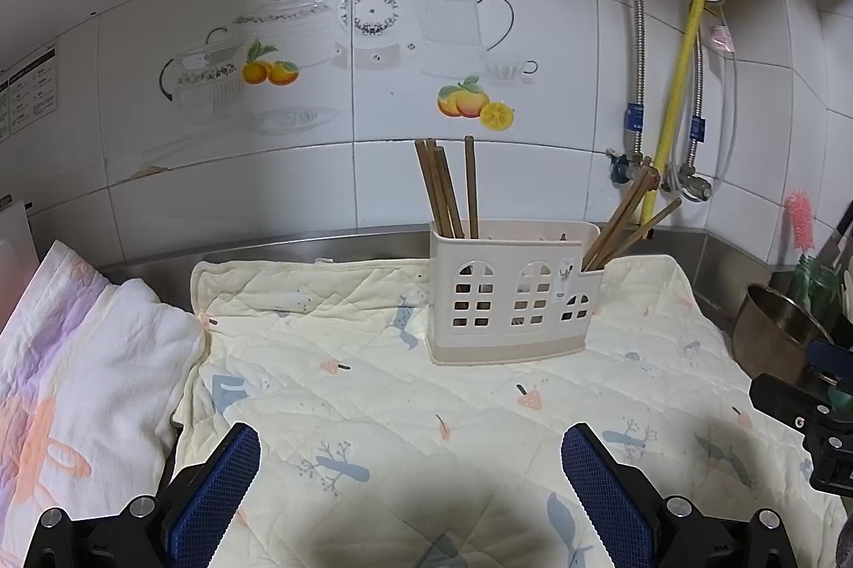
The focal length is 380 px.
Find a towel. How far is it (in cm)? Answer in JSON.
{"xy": [97, 346], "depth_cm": 27.2}
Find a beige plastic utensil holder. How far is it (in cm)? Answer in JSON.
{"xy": [510, 294], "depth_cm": 36.5}
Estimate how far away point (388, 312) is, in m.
0.462
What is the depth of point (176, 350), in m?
0.342
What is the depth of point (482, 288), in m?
0.361
